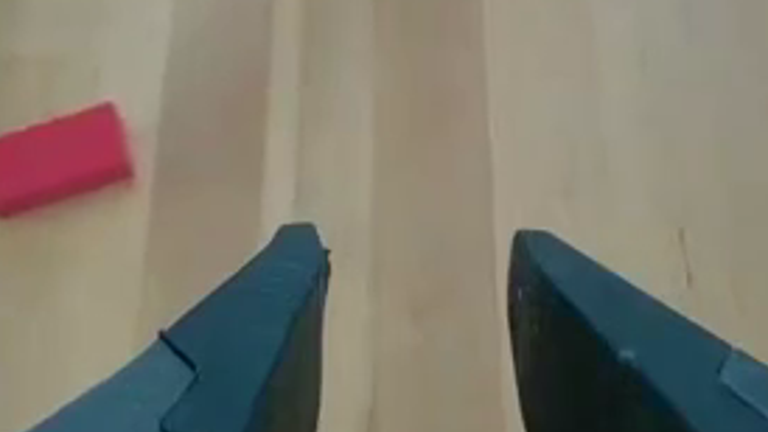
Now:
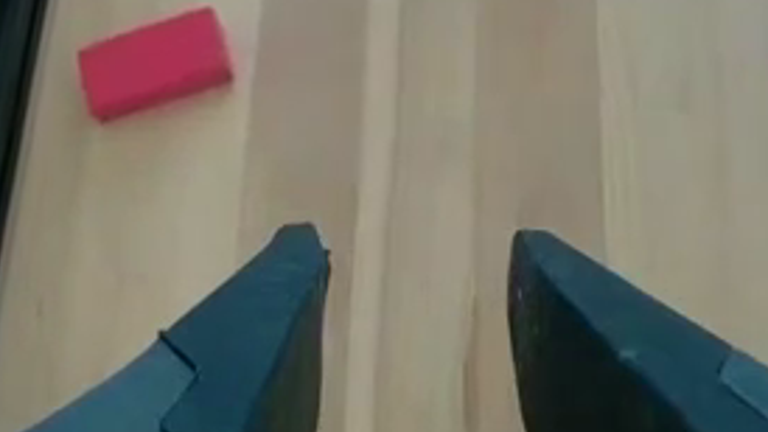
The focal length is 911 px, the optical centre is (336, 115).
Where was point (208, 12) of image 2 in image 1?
[110, 107]
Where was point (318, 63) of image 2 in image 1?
[218, 158]
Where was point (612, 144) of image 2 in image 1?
[505, 238]
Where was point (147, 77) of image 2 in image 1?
[45, 173]
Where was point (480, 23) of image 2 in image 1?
[378, 120]
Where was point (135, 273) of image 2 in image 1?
[29, 375]
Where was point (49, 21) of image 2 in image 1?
out of view
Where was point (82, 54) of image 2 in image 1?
out of view
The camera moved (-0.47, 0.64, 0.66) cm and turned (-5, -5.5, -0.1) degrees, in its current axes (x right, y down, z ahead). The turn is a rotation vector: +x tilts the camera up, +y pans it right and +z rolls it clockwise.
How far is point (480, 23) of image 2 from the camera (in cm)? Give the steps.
Match in image 1: (378, 120)
Lens distortion: small
Corrected for the turn = (378, 120) rotated by (5, 5.5, 0.1) degrees = (467, 40)
Shift in y = 40 - 23 = 17 px
Pixels from centre = 40 - 115 = -75 px
Depth = (focal length × move down - pixels from centre × move ahead) / shift = (911 × 0.64 - (-75) × 0.66) / 17 = (583.04 - (-49.5)) / 17 = 632.54 / 17 = 37.2 cm
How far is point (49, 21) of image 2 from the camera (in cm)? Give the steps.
Match in image 1: out of view, so can't triangulate
Estimated depth ≈ 40.9 cm
